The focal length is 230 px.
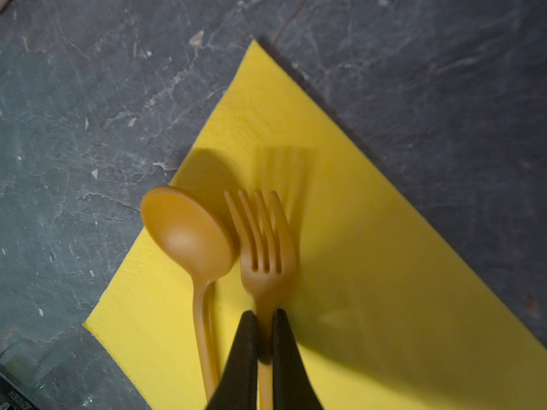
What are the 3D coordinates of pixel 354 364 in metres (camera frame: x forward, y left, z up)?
(0.092, -0.031, -0.057)

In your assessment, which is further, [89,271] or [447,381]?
[89,271]

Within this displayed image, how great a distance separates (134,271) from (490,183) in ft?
0.515

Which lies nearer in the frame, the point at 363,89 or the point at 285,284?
the point at 363,89

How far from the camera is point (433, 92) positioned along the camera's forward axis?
61 mm

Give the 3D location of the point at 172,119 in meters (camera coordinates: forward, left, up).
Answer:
(0.093, 0.042, 0.033)

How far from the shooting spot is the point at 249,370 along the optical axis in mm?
69

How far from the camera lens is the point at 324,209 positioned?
3.12 inches

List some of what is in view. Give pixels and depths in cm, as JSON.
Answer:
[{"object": "fork", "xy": [264, 248], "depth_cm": 8.6}, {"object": "spoon", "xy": [188, 234], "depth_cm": 9.0}]

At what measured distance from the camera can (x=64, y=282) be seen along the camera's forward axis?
16.7 cm

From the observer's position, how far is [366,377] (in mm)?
92

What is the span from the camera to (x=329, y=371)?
0.097 m

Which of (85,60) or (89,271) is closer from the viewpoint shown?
(85,60)

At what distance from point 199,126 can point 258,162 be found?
1.12 inches

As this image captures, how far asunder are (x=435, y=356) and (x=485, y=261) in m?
0.035

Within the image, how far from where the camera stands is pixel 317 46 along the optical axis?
68mm

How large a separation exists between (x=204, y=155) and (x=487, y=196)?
0.299 ft

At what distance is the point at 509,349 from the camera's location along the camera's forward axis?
0.235ft
